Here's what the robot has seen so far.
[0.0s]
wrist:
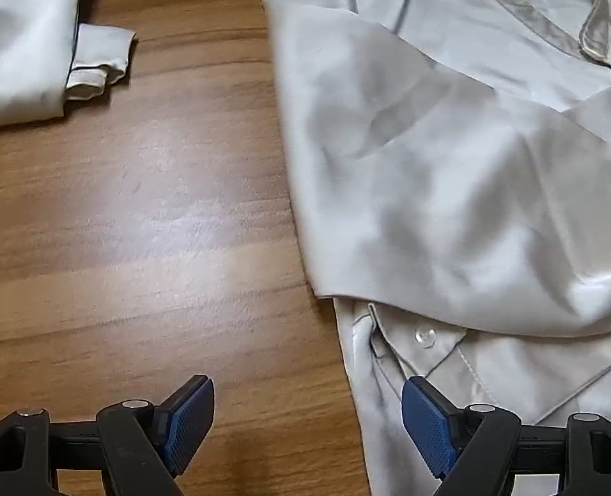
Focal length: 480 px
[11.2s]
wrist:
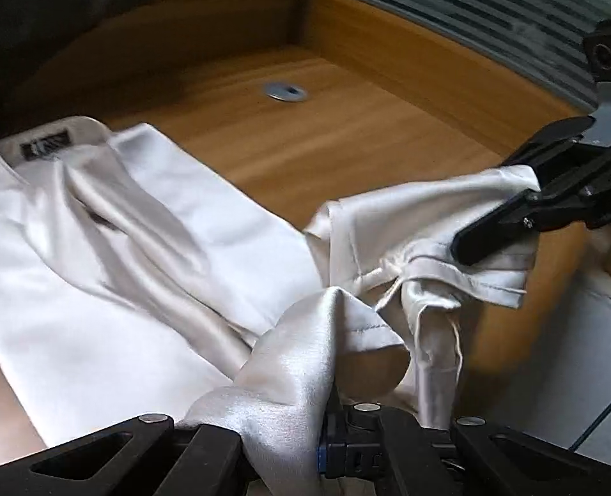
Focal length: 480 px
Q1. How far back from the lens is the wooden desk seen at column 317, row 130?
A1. 515 mm

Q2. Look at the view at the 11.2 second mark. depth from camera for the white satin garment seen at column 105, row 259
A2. 300 mm

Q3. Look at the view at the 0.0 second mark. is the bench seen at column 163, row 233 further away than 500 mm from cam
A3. no

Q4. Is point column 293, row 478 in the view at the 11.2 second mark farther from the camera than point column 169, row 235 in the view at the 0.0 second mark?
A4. no

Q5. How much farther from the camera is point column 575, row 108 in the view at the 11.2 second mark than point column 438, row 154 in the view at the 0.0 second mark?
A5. 293 mm

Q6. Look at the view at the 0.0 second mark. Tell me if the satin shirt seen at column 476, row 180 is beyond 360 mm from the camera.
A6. no

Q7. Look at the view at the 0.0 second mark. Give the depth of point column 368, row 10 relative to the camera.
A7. 289 mm

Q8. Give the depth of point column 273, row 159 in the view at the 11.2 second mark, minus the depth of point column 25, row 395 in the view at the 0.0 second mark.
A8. 254 mm

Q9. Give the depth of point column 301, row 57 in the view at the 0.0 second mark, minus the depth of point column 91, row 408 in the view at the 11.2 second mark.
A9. 43 mm

